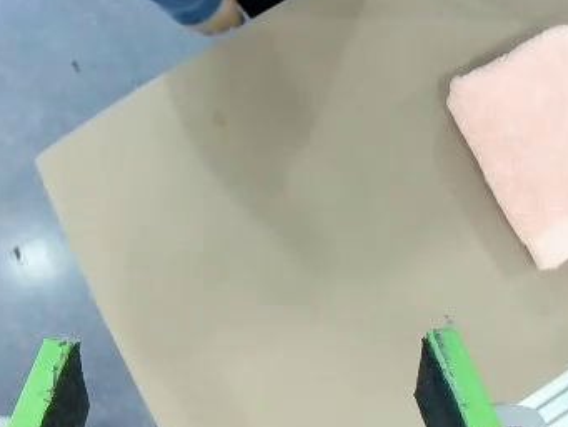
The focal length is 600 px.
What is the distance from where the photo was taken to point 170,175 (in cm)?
77.2

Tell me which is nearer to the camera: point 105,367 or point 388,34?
point 388,34

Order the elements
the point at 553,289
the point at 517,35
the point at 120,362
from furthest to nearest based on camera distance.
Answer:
the point at 120,362 → the point at 517,35 → the point at 553,289

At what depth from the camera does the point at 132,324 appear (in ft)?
2.449

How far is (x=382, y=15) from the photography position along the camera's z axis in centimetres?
76.8

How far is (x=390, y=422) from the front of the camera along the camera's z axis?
684mm

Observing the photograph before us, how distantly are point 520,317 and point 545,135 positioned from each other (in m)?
0.216

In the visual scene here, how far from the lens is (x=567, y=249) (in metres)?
0.635

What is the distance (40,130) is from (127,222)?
1.210m

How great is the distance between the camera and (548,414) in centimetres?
78.7

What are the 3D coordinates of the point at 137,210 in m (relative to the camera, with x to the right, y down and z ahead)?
(-0.190, -0.002, 0.771)

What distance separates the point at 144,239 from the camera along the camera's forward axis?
0.763 metres

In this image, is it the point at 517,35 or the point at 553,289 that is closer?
the point at 553,289

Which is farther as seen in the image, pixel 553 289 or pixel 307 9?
pixel 307 9

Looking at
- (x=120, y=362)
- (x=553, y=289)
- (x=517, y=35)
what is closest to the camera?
(x=553, y=289)

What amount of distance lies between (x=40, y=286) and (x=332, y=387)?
1.296 m

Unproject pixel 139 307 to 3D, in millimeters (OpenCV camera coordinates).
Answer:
(-183, 121, 749)

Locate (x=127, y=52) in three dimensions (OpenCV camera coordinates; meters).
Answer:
(-0.489, -0.502, 1.802)

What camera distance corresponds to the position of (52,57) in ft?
6.042

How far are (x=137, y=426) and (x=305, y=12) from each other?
130.3 centimetres

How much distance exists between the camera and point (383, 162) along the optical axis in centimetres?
73.7

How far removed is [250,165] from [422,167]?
0.703ft

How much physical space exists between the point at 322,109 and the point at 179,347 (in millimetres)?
350
